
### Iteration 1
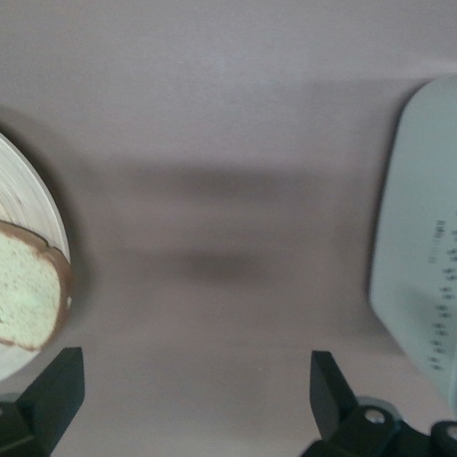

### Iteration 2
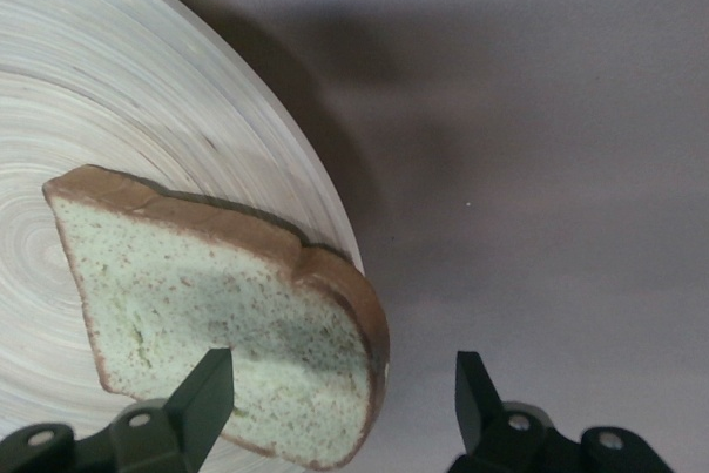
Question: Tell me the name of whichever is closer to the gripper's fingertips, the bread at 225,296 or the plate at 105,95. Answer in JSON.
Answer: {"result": "bread"}

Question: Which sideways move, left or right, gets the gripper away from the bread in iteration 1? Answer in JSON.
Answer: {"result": "right"}

